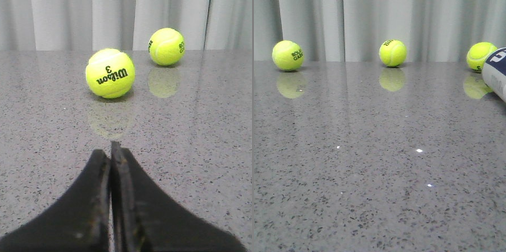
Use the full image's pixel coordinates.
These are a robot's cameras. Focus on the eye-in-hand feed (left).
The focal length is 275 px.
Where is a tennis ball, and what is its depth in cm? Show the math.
Location: (110, 74)
Edge pixels: (110, 48), (110, 98)
Size in the image = 98 - 48 = 50 px
Actual size ≈ 6.8 cm
Distance from the camera = focal length × actual size / size in the image = 275 × 6.8 / 50 = 37.4 cm
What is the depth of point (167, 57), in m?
0.499
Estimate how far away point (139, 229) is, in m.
0.065
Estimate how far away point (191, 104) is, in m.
0.367
